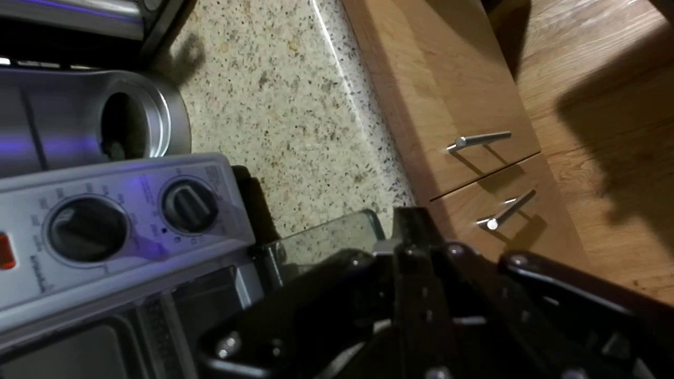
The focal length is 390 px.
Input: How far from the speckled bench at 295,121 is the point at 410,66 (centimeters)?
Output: 19.3 cm.
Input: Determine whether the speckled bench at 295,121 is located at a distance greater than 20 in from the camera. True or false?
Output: False.
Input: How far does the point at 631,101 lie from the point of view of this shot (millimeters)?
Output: 834 mm.
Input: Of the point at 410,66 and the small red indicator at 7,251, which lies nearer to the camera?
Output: The small red indicator at 7,251.
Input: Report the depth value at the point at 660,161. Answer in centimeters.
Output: 81.9 cm.
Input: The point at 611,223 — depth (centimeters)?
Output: 88.7 cm.
